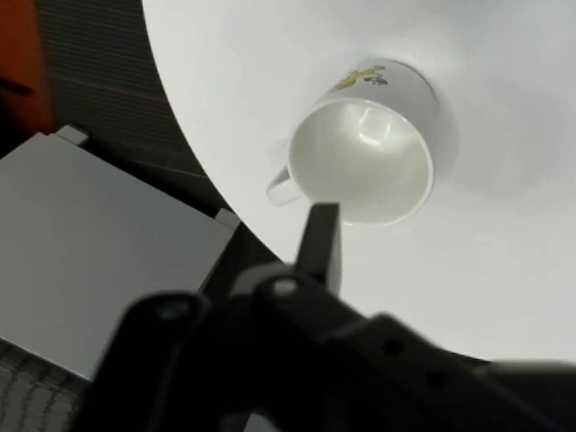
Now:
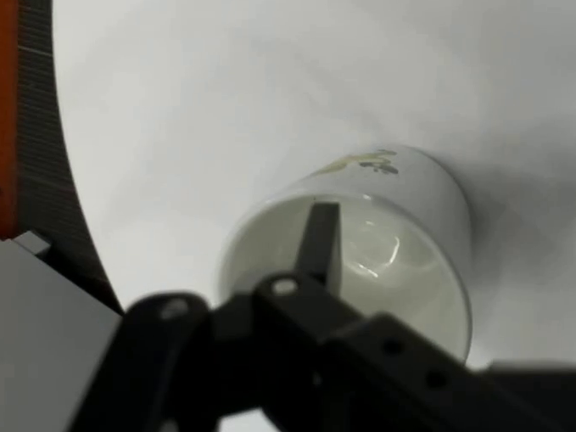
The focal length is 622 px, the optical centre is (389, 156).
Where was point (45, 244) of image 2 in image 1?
[83, 135]
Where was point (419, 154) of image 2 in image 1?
[400, 66]
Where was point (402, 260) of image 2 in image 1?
[393, 133]
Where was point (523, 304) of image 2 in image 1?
[472, 155]
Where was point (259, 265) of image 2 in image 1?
[311, 145]
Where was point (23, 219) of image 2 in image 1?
[59, 115]
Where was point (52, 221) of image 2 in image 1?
[87, 115]
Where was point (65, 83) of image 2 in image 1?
[157, 33]
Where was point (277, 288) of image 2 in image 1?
on the gripper
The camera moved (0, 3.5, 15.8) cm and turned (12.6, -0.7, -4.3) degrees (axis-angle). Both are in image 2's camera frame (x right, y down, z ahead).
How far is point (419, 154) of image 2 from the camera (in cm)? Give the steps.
In image 1: (400, 66)
Lens distortion: small
With the camera's turn undone = (400, 66) rotated by (-12.6, 0.7, 4.3) degrees = (409, 205)
Shift in y = 205 - 154 = 51 px
Pixels from centre = 205 - 156 = 49 px
Depth = (focal length · move down - pixels from centre · move ahead) / shift = (622 · 3.5 - 49 · 15.8) / 51 = (2177 - 774.2) / 51 = 1402.8 / 51 = 27.5 cm
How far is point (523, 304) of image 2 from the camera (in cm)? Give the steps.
In image 1: (472, 155)
Lens distortion: small
With the camera's turn undone = (472, 155) rotated by (-12.6, 0.7, 4.3) degrees = (477, 301)
Shift in x = 477 - 523 = -46 px
Pixels from centre = 477 - 389 = 88 px
Depth = (focal length · move right - pixels from centre · move ahead) / shift = (622 · 0 - 88 · 15.8) / (-46) = (0 - 1390.4) / (-46) = -1390.4 / (-46) = 30.2 cm
